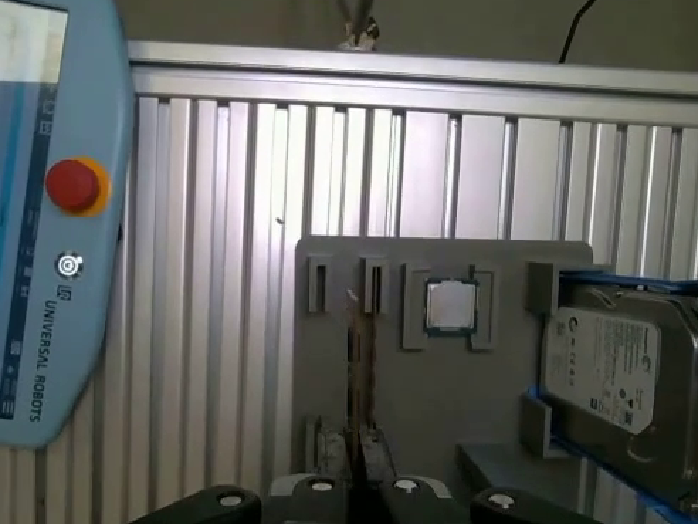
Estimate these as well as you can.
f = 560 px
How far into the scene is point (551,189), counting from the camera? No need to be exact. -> 0.41 metres.
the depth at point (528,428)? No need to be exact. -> 0.39 metres.
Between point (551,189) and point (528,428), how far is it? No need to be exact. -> 0.17 metres.
